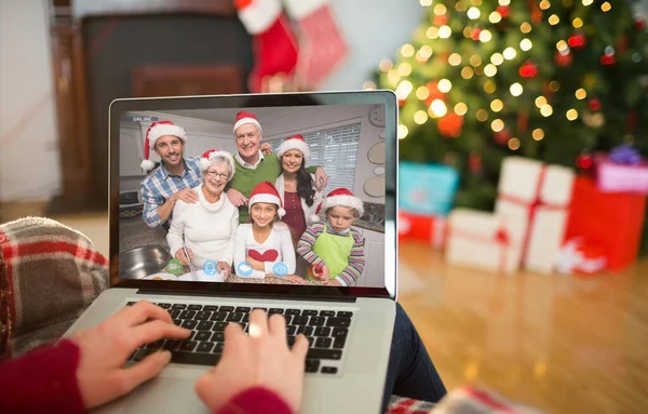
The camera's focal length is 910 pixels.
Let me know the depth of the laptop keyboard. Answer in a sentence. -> It's roughly 1.20 meters from the lens.
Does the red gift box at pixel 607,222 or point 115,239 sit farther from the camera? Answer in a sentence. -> The red gift box at pixel 607,222 is the farther one.
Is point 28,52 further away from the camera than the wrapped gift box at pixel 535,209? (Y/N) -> Y
